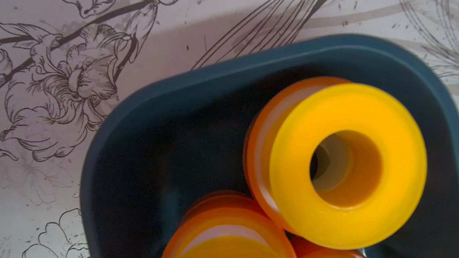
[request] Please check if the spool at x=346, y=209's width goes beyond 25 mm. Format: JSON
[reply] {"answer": true}
